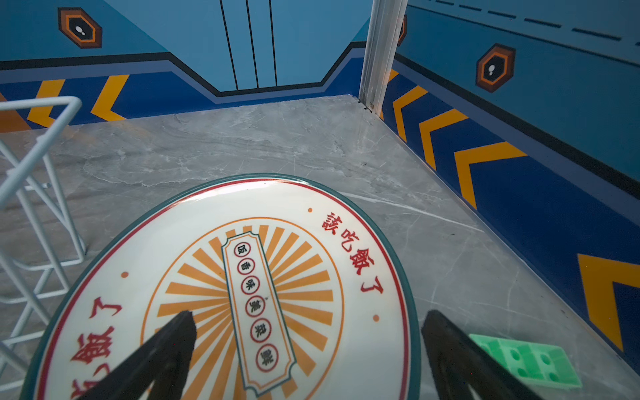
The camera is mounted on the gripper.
> How far off is the surface at <127, 190> from whoever took this picture?
A. 15.8 centimetres B. 25.6 centimetres
B
> Which object, the surface at <399, 43> or the surface at <543, 358>, has more distance to the camera?
A. the surface at <543, 358> B. the surface at <399, 43>
B
> Who is nearer to the camera, the surface at <156, 118> or the green block @ <526, 360>?
A. the green block @ <526, 360> B. the surface at <156, 118>
A
> If you measured straight from the surface at <260, 361> to the green block @ <526, 360> with a ruler, what would you get?
A. 10.7 centimetres B. 43.7 centimetres C. 17.1 centimetres D. 27.3 centimetres
C
> Could you estimate how far the surface at <281, 140> is from the camera?
A. 33.4 centimetres B. 22.0 centimetres
A
> Please compare the surface at <260, 361> and the surface at <215, 220> and say which is nearer to the camera.
A. the surface at <215, 220> B. the surface at <260, 361>
B
> Could you tell me how far apart the surface at <281, 140> and the surface at <215, 220> really are?
A. 83.4 centimetres B. 8.2 centimetres C. 17.8 centimetres D. 38.6 centimetres
C
